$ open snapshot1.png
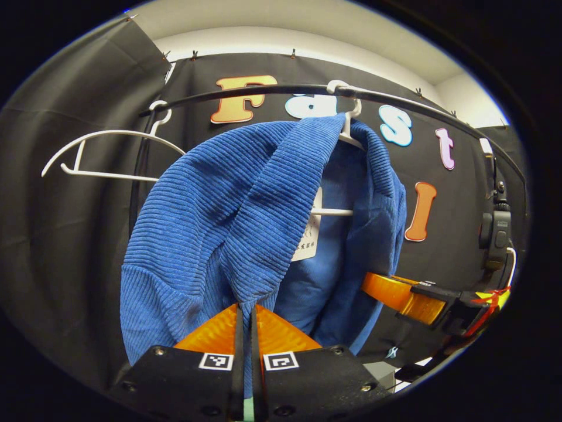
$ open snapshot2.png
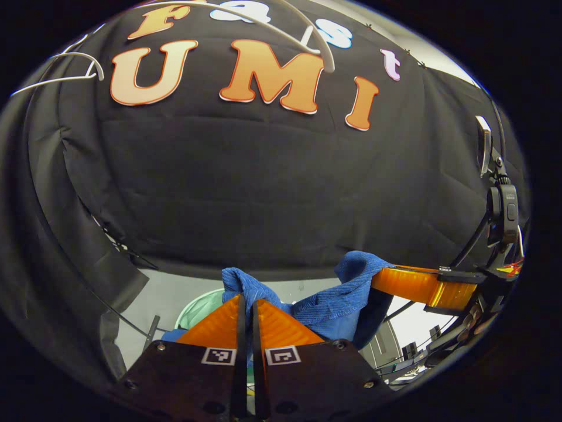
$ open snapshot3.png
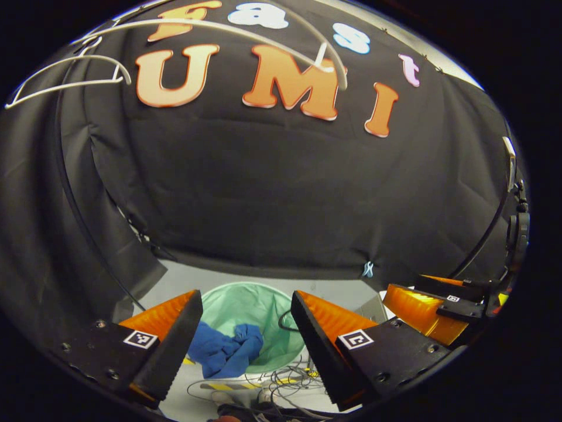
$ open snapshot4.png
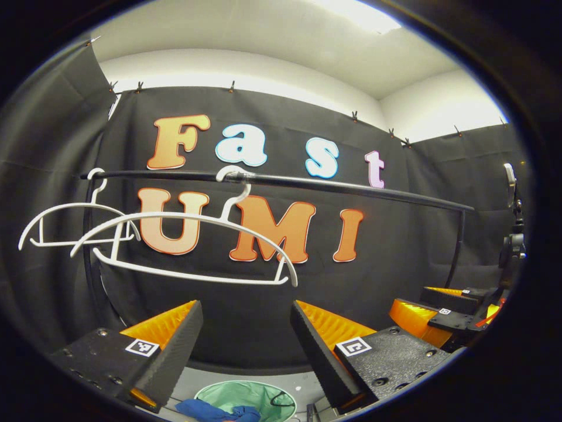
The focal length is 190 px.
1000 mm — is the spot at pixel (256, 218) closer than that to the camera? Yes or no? Yes
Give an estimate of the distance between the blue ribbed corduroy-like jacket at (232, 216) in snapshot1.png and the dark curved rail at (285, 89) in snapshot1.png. 213 mm
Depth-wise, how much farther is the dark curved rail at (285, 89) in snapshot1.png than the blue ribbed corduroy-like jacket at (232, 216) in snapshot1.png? 66 mm
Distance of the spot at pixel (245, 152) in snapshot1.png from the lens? 138 mm
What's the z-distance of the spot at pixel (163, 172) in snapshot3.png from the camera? 667 mm
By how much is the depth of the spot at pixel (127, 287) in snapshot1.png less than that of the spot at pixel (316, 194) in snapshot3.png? 709 mm
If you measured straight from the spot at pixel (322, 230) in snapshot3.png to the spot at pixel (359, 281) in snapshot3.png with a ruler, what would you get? 829 mm
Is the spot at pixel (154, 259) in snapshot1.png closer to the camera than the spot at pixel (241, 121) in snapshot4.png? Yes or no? Yes
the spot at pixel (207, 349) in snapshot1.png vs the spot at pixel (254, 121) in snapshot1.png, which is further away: The spot at pixel (254, 121) in snapshot1.png
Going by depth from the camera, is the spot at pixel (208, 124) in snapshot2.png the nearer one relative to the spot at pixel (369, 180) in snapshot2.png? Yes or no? Yes
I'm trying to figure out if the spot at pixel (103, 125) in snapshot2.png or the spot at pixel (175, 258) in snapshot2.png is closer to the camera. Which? The spot at pixel (103, 125) in snapshot2.png
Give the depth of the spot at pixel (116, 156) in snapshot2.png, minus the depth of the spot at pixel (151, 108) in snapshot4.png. -171 mm
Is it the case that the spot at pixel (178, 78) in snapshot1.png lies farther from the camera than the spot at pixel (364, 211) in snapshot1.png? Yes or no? Yes
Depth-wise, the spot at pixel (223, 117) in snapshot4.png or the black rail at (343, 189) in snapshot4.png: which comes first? The black rail at (343, 189) in snapshot4.png
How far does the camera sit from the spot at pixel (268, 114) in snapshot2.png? 552 mm
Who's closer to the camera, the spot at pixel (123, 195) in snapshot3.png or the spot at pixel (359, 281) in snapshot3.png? The spot at pixel (123, 195) in snapshot3.png
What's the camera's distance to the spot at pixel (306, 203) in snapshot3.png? 829 mm
